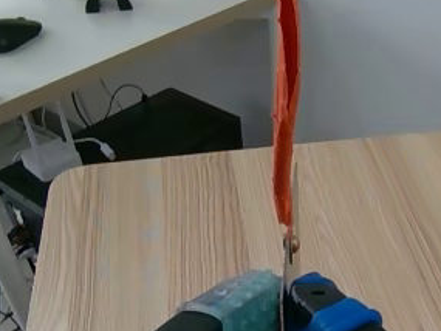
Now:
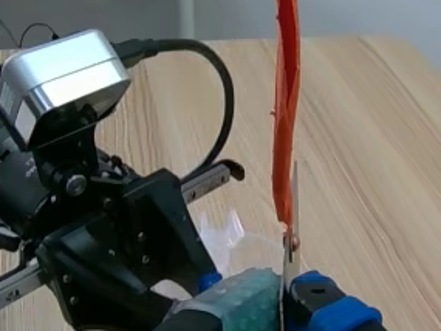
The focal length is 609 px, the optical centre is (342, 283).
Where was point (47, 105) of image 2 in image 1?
out of view
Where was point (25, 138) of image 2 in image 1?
out of view
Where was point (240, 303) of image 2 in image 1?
on the gripper
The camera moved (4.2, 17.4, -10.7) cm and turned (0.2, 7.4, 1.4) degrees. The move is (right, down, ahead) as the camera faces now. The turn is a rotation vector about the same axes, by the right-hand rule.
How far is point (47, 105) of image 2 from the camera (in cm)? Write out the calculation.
Match in image 1: out of view, so can't triangulate
Depth by eye ~ 23.0 cm
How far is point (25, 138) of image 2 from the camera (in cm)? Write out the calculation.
Match in image 1: out of view, so can't triangulate
Depth by eye ~ 24.7 cm
